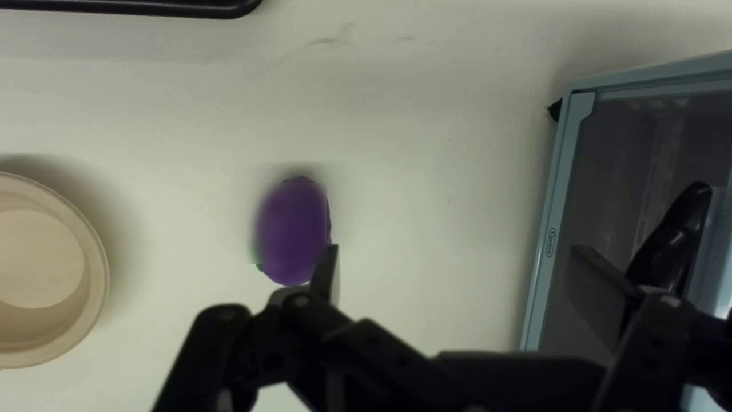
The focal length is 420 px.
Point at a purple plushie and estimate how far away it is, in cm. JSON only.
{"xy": [293, 218], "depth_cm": 31.6}
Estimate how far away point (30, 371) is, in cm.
37.7
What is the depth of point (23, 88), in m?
0.331
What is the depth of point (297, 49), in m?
0.350
